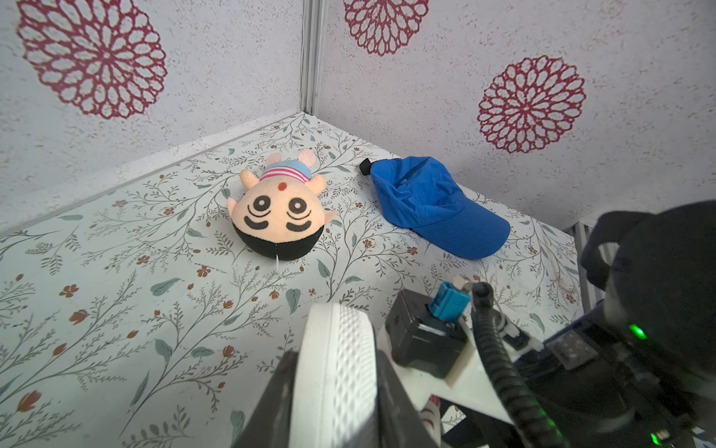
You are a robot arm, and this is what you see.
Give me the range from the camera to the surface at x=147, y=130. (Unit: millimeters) 458
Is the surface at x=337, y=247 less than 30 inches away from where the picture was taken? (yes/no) yes
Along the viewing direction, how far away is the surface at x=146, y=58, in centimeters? 40.9
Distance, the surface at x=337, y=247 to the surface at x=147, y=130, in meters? 0.402
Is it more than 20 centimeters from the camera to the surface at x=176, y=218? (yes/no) yes
